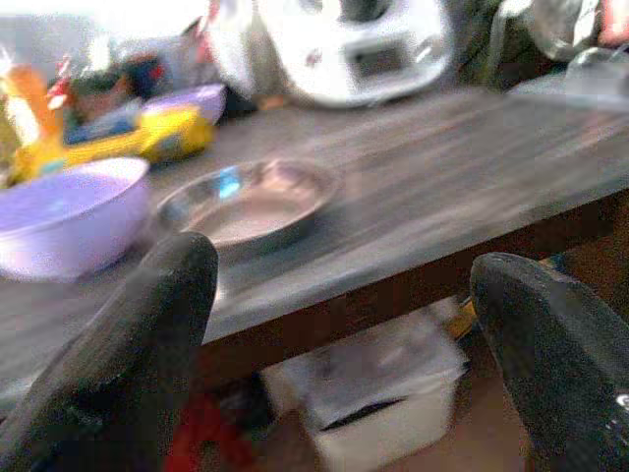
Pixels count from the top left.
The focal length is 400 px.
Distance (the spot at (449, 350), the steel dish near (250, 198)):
57cm
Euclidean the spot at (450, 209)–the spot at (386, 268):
8cm
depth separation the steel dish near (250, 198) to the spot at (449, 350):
39cm
